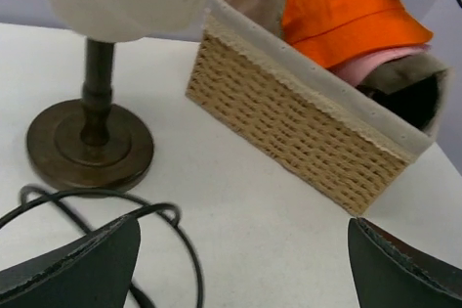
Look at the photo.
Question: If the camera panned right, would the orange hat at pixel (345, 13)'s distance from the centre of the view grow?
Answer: no

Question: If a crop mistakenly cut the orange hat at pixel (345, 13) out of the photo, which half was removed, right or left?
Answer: right

